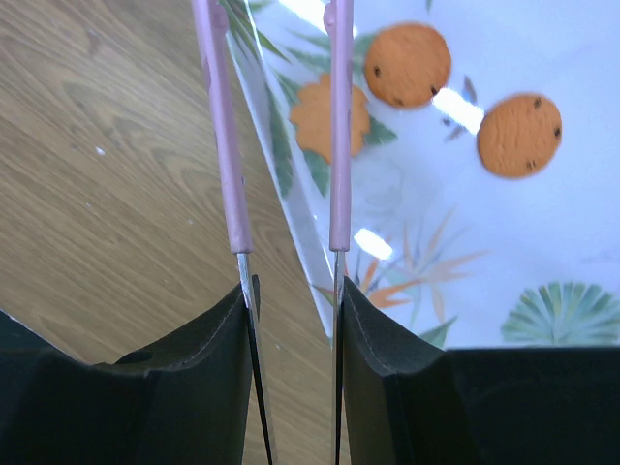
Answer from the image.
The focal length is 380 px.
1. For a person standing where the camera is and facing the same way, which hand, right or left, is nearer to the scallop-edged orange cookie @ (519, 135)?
Right.
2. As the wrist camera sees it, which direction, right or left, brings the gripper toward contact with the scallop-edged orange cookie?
Right.
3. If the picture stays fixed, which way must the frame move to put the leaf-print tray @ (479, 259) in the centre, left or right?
Right.
